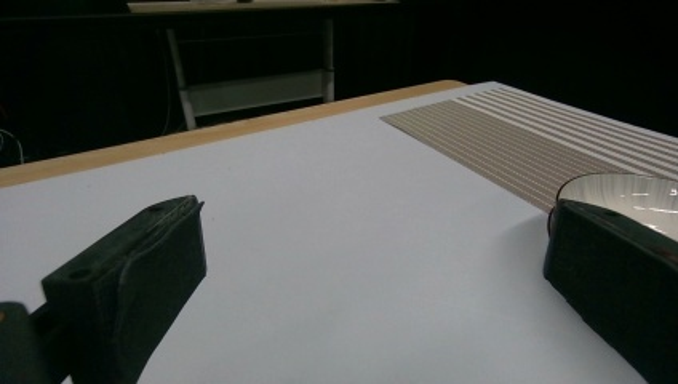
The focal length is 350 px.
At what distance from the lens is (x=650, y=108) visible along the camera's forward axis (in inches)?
26.55

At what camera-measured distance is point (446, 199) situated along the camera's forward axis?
33.8 centimetres

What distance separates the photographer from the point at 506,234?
0.973 ft

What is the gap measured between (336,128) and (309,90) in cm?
142.9

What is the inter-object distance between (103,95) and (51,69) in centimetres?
17.6

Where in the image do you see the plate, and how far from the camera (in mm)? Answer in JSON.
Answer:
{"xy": [632, 196], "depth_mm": 287}

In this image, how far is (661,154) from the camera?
1.374ft

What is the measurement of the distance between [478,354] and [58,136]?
1.73 metres

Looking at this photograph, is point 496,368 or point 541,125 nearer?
point 496,368

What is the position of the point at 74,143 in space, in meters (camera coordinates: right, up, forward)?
(-1.085, 0.202, 1.409)

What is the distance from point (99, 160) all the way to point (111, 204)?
134 mm

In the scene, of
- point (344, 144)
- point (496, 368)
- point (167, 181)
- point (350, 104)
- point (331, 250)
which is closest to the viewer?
point (496, 368)

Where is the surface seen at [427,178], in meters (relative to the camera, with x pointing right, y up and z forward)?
(0.094, 0.015, 0.370)

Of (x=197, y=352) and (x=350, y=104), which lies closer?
(x=197, y=352)

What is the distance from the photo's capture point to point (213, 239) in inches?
11.24

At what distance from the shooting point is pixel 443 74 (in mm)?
1302

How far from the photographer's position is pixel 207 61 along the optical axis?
154.7 centimetres

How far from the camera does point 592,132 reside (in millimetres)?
472
